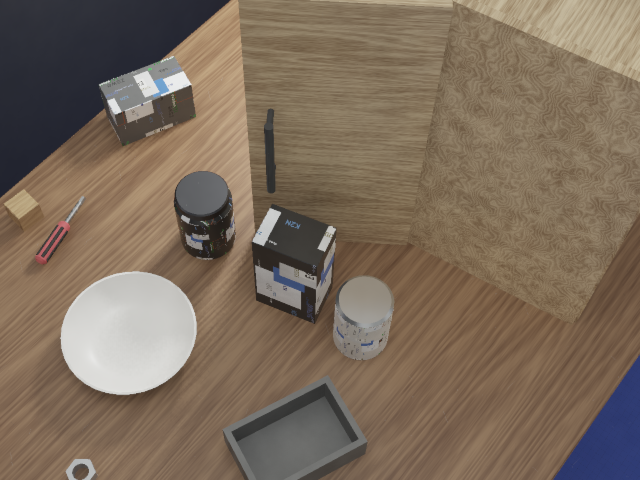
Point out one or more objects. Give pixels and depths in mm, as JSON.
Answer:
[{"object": "box", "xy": [293, 262], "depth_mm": 1201}]

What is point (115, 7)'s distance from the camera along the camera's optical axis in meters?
1.752

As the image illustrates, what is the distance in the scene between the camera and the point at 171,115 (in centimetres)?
146.5

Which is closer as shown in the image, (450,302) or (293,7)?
(293,7)

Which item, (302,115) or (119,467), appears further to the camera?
(119,467)

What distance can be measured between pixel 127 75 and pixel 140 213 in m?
0.207

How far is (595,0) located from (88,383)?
2.477ft

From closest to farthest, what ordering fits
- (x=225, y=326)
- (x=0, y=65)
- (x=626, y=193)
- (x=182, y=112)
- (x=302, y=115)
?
(x=626, y=193) → (x=302, y=115) → (x=225, y=326) → (x=182, y=112) → (x=0, y=65)

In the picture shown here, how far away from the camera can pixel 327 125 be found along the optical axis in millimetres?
1155

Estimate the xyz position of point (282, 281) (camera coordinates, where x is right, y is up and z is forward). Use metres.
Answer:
(-0.048, -0.054, 1.258)

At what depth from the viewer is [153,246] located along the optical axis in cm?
138.2

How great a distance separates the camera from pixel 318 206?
51.62 inches

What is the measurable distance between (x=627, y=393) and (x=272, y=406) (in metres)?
1.347

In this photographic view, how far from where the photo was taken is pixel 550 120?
1.039 metres

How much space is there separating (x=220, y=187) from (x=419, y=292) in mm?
311

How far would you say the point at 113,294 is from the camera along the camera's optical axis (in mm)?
1323

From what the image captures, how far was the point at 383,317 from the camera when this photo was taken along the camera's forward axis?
121.2cm

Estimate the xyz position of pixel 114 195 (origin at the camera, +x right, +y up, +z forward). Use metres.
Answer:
(-0.300, 0.065, 1.424)
